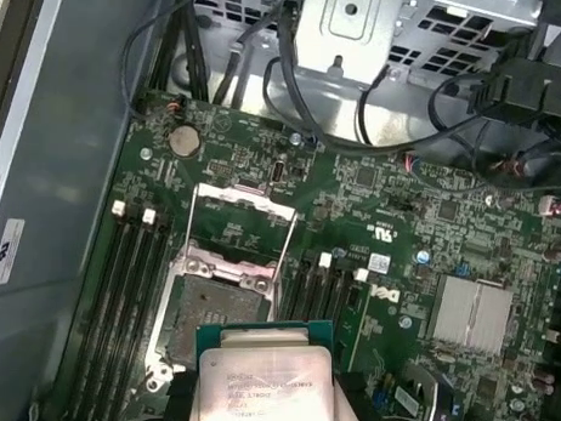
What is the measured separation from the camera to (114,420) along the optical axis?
0.995 feet

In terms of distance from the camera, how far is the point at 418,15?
273 millimetres

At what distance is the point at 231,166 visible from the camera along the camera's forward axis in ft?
1.05

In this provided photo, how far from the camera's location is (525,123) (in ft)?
0.92

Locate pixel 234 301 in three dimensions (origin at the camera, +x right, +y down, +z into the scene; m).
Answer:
(-0.030, 0.059, 0.313)

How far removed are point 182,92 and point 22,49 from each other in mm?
173

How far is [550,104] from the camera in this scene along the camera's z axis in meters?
0.26

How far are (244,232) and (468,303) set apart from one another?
15.0cm

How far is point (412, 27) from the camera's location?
287 mm

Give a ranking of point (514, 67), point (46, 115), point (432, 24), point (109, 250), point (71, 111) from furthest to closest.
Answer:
point (109, 250) → point (432, 24) → point (514, 67) → point (71, 111) → point (46, 115)

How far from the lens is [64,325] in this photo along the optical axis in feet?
0.99

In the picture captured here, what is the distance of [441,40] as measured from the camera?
296 mm

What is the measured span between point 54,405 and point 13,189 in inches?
7.31

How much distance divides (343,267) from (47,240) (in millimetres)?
173

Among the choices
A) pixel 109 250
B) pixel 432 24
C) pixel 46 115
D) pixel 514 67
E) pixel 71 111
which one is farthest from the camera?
pixel 109 250

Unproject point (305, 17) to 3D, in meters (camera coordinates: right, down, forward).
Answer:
(0.012, -0.099, 0.247)

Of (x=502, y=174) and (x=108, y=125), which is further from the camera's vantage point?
(x=502, y=174)

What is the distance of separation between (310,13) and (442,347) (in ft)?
0.73

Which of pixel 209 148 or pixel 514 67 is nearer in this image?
pixel 514 67

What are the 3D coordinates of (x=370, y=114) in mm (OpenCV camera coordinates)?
(63, -67, 343)

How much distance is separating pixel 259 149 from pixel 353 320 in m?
0.13

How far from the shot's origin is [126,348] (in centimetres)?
30.8

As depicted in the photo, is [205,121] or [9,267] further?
[205,121]
